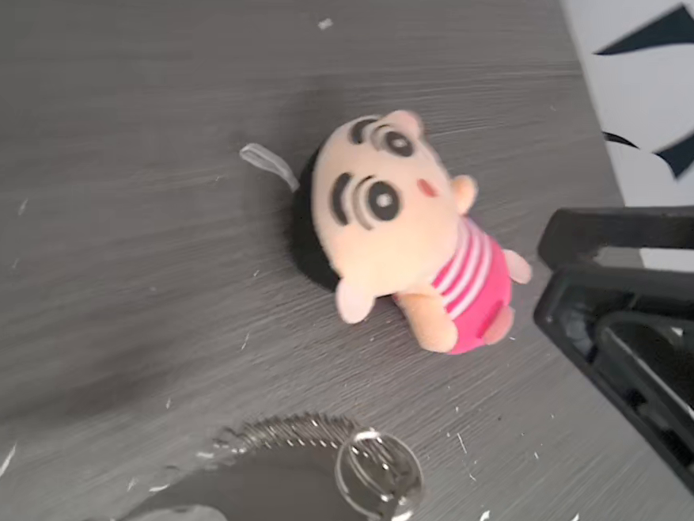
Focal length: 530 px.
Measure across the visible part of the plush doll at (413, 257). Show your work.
Real size ≈ 17.7 cm
Edge pixels: (321, 146), (486, 344)
Size in the image = √((486 - 321)² + (344 - 146)²) = 258 px
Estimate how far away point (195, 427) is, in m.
0.31
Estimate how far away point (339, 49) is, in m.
0.43
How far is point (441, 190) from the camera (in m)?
0.33
